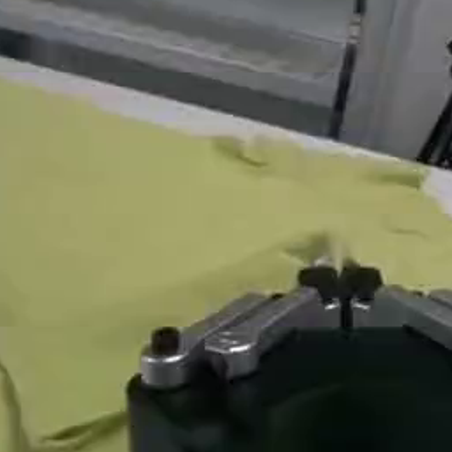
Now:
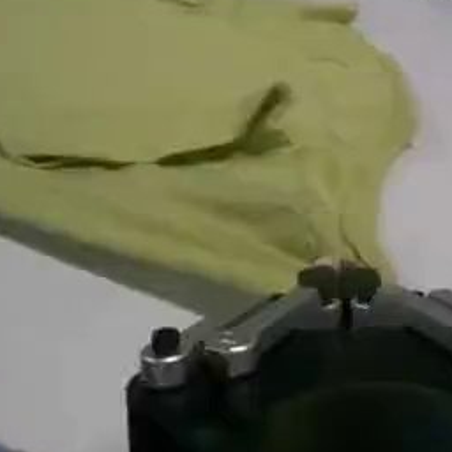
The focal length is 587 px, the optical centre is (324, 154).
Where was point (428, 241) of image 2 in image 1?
out of view
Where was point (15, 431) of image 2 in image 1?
out of view
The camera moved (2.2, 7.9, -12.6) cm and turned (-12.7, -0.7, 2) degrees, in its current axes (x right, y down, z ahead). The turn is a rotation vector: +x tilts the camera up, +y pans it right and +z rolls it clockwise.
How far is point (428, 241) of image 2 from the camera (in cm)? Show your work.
Match in image 1: out of view, so can't triangulate
Depth by eye ≈ 30.3 cm
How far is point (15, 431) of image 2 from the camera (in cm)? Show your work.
Match in image 1: out of view, so can't triangulate
Depth by eye ≈ 19.0 cm
